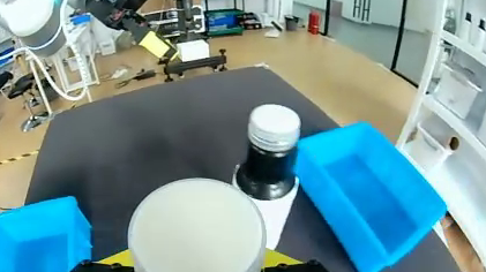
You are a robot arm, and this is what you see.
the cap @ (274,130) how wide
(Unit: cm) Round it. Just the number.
4
